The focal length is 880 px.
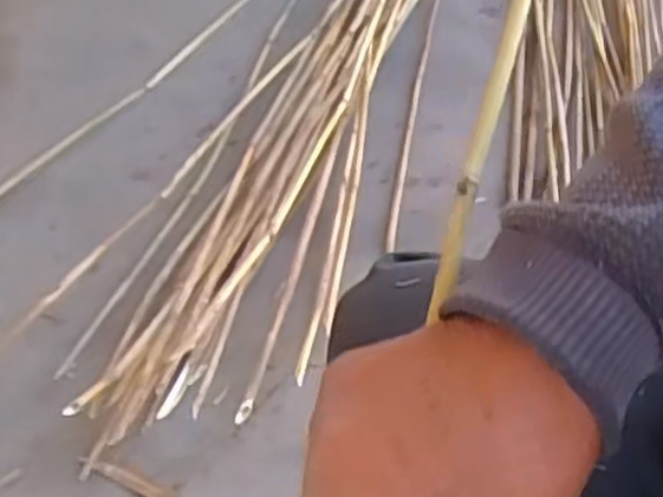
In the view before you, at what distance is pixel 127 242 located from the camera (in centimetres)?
111.2

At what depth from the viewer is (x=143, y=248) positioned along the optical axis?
112.5cm

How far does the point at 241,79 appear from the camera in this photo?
1.432 m

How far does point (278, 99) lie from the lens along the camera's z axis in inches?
50.27

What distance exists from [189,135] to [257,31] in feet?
0.803

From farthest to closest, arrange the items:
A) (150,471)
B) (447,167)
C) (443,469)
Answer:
1. (447,167)
2. (150,471)
3. (443,469)

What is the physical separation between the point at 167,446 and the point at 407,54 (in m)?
0.744

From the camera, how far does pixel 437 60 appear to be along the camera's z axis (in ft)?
4.678

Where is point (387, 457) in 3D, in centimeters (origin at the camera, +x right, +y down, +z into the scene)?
(1.6, 5.8, 24.1)

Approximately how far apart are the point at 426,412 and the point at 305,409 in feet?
2.594

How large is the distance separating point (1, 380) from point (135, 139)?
426 mm

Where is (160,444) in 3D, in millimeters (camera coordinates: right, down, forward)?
(-182, 216, 993)

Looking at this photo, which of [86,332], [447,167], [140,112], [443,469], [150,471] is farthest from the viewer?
[140,112]

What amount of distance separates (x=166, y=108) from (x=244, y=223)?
33.5 centimetres

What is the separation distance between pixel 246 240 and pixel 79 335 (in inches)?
8.89

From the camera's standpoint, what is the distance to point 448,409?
24.6cm

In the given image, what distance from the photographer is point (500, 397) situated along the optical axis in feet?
0.801

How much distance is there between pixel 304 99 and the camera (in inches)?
50.11

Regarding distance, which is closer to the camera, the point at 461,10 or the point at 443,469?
the point at 443,469

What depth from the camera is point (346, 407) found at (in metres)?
0.262

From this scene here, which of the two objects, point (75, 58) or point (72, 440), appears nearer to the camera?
point (72, 440)

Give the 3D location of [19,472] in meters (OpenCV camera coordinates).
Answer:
(-0.325, 0.242, 0.993)

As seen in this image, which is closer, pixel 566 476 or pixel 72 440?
pixel 566 476
